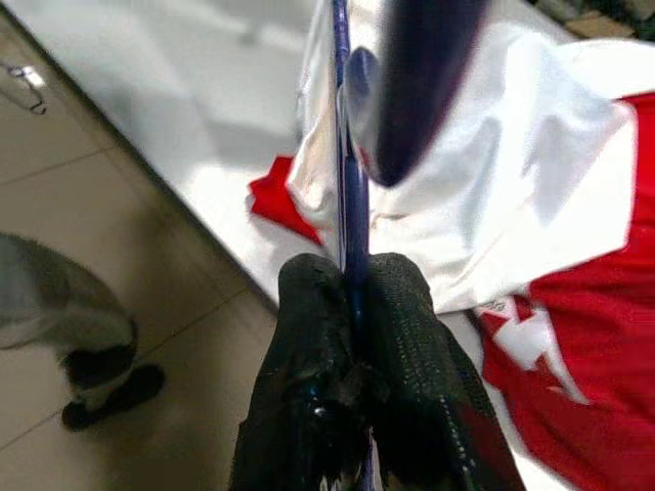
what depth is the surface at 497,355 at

0.253 m

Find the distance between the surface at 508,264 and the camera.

0.227 m

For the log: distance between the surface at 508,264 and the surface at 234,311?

0.827 m

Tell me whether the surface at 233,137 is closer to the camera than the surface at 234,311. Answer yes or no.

yes

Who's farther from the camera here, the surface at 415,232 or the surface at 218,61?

the surface at 218,61

